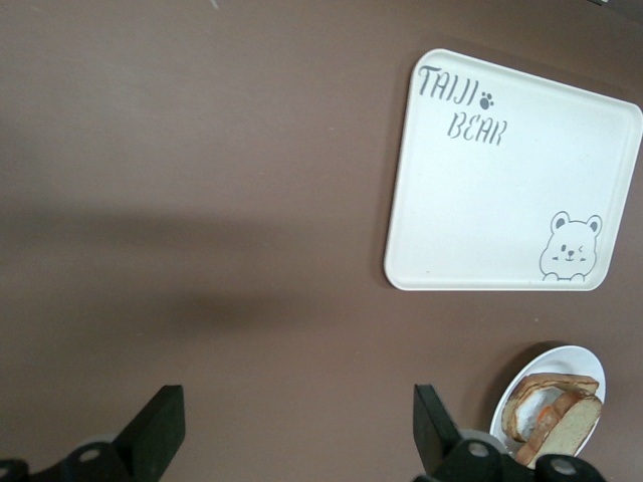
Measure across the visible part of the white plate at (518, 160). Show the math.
Physical size ≈ 26.8 cm
Opposite edges: (500, 289), (531, 74)
Size in the image = √((531 − 500)² + (289 − 74)²) = 217 px
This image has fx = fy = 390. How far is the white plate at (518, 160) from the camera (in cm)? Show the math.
Distance = focal length × physical size ÷ size in the image = 390 × 26.8 ÷ 217 = 48.2 cm
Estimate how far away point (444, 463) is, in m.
0.099
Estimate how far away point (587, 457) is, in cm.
67.5
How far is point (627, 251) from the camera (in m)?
0.598
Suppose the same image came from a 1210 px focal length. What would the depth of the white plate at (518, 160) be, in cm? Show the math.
Distance = focal length × physical size ÷ size in the image = 1210 × 26.8 ÷ 217 = 149.4 cm
